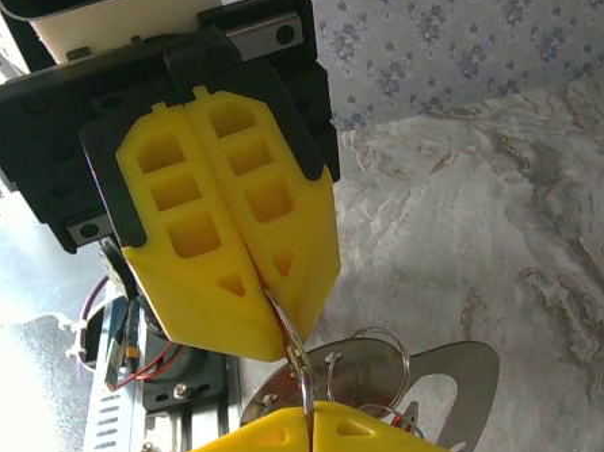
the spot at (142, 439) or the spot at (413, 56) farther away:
the spot at (413, 56)
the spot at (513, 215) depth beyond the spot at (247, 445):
46.1 centimetres
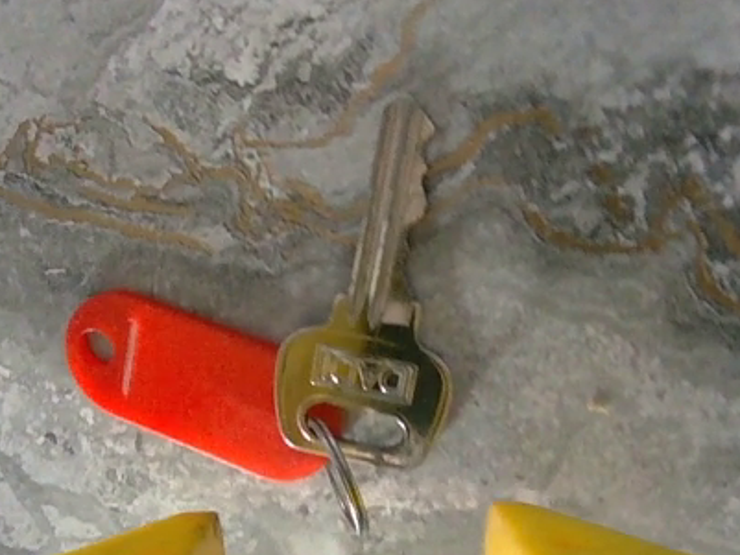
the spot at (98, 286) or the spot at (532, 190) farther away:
the spot at (98, 286)
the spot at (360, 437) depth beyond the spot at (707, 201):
2.2 centimetres
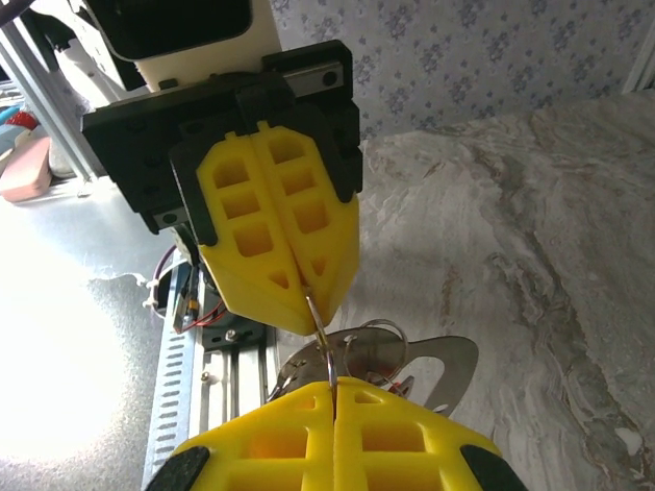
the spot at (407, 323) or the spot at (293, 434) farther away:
the spot at (407, 323)
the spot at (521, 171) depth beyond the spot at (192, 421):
20.3 centimetres
